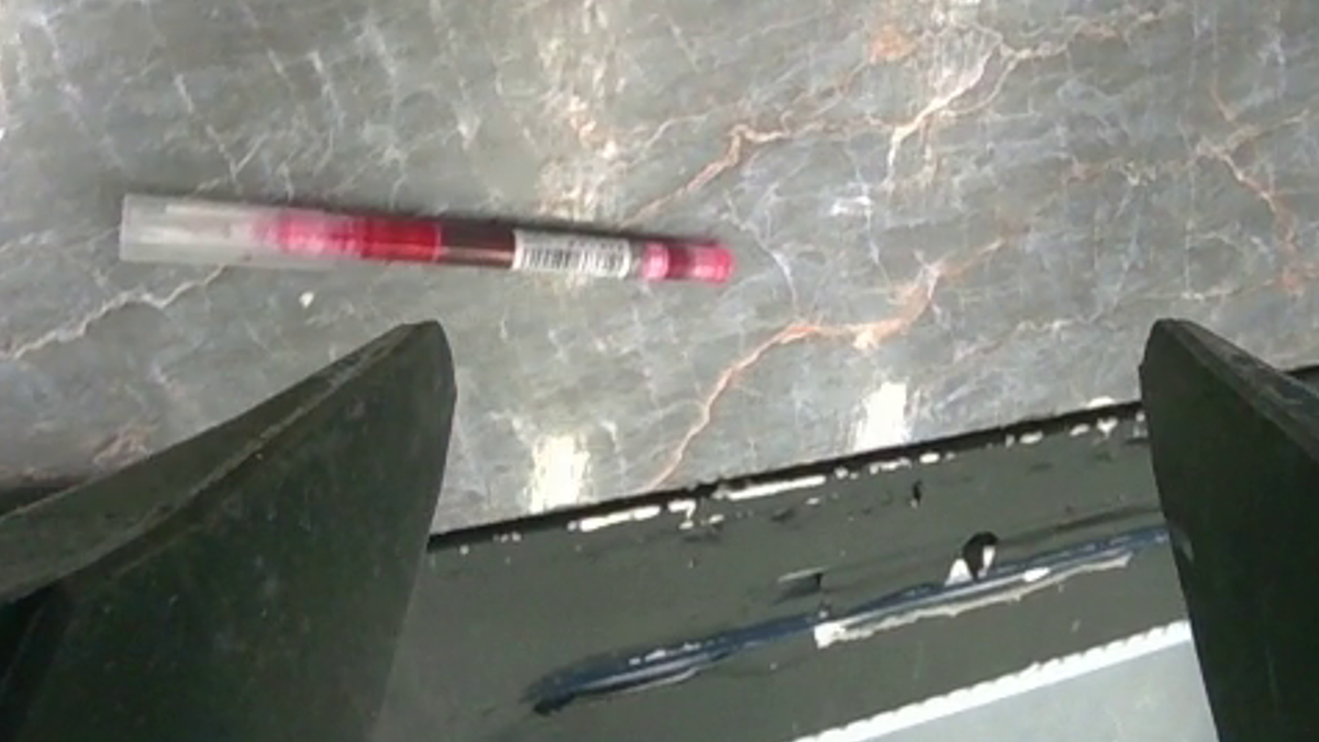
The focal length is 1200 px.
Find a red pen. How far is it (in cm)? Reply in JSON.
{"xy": [175, 228], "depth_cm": 24.9}
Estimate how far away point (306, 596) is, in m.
0.105
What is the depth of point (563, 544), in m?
0.341
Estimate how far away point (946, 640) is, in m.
0.435
